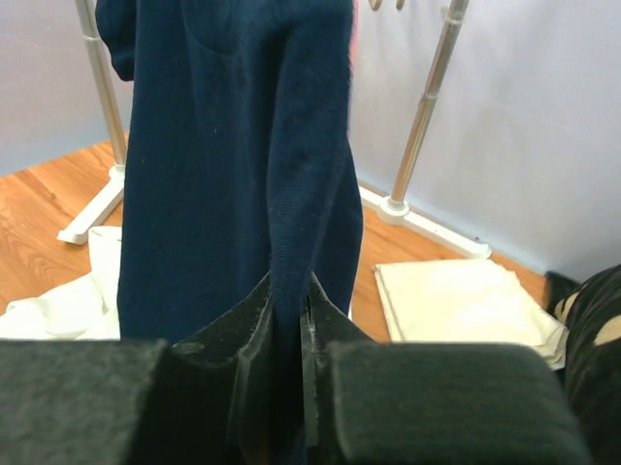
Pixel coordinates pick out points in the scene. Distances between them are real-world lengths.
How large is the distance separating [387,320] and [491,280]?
0.202 metres

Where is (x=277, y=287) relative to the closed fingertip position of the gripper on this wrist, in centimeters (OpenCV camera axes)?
(-0.2, -0.4, -4.4)

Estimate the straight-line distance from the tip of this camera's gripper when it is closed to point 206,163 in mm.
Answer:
77

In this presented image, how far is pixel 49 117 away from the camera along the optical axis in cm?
74.5

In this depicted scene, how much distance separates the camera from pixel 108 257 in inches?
13.64

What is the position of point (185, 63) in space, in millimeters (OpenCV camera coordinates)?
(-57, -78, 175)

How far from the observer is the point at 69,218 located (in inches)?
24.41

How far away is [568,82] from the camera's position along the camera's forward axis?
1.773ft

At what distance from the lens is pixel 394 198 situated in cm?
69.6

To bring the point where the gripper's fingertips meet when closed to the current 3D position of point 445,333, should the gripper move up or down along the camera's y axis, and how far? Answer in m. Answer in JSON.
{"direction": "down", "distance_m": 0.125}

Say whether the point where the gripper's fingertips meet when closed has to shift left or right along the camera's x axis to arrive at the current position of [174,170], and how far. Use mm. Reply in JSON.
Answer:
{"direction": "left", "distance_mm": 62}

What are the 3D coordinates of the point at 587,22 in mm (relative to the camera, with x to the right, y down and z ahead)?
(373, -277, 499)

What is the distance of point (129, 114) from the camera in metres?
0.875

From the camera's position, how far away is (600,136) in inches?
21.57

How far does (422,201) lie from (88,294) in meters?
0.641

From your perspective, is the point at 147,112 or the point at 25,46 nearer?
the point at 147,112

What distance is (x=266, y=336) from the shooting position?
0.085 m

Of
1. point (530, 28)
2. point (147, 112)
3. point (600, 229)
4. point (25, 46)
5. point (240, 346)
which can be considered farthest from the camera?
point (25, 46)

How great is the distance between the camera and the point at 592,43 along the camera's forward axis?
0.505 m

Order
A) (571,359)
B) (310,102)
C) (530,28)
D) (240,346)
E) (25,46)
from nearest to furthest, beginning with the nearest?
(240,346), (310,102), (571,359), (530,28), (25,46)

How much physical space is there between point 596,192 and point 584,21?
0.249 m

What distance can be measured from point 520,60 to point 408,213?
0.300m

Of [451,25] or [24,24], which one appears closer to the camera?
[451,25]

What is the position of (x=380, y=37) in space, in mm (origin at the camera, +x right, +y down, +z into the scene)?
(130, -344, 669)

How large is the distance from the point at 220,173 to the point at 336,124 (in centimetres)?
9.4

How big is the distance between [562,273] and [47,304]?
76.6 cm
